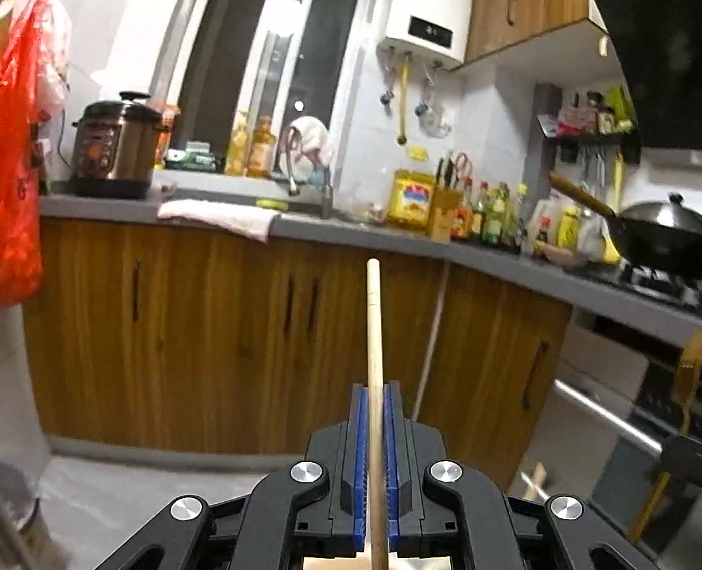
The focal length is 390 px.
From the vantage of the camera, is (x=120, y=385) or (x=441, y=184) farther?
(x=441, y=184)

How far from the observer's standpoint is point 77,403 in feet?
2.888

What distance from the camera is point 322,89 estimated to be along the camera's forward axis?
158.2 cm

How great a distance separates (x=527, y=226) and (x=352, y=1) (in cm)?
132.7

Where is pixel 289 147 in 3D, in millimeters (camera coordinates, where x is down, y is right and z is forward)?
(-452, -205, 1213)

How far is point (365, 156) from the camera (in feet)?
4.963

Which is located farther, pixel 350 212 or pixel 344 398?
pixel 350 212

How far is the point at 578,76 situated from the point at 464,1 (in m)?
0.602

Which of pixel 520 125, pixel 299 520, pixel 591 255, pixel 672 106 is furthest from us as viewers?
pixel 520 125

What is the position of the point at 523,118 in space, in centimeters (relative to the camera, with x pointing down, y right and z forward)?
(-69.8, 69.9, 139.4)

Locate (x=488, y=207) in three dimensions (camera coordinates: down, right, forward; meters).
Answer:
(-0.286, 0.498, 1.341)

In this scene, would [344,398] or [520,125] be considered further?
[520,125]

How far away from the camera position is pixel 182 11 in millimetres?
1231

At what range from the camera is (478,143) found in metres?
1.415

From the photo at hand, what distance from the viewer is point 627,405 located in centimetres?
49.2

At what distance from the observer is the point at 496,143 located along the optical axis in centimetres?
138.9

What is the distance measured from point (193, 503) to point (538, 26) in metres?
1.405

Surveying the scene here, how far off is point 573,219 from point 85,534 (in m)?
1.821

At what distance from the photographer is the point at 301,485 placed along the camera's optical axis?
7.3 centimetres

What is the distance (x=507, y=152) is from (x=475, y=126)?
17.0 centimetres

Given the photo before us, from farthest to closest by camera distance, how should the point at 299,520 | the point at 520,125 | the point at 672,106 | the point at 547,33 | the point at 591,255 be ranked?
the point at 520,125 → the point at 591,255 → the point at 547,33 → the point at 672,106 → the point at 299,520

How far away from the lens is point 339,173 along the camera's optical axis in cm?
151.3

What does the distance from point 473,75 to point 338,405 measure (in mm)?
1433
